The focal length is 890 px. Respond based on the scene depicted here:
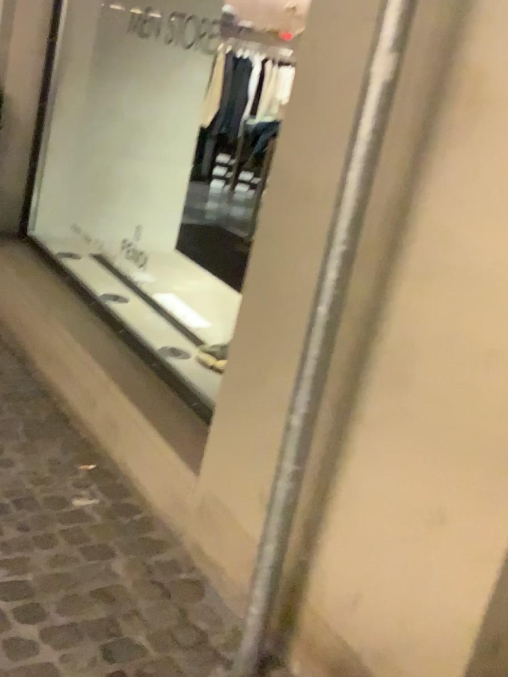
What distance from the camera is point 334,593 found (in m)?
1.96

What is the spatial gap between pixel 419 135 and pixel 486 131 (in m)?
0.19

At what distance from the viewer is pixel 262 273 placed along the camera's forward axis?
2181 mm

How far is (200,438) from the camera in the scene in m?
2.58

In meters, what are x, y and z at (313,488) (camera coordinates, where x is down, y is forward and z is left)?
(0.32, 1.96, -0.13)

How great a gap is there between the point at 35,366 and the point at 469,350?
2.29 m

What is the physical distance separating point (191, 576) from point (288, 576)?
435mm

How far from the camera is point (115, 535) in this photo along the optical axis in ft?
8.26

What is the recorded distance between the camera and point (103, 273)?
13.6 ft

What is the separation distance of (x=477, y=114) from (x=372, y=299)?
0.43m

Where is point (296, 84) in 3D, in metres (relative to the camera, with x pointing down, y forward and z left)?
(-0.60, 2.09, -0.10)

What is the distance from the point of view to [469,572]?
1.65 meters

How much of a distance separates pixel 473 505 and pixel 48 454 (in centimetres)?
166

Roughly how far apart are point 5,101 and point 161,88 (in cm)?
83

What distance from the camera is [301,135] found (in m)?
2.08

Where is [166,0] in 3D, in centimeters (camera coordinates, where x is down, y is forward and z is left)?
(-171, 437, 44)

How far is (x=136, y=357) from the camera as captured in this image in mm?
3140

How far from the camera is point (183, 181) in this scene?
4641 millimetres
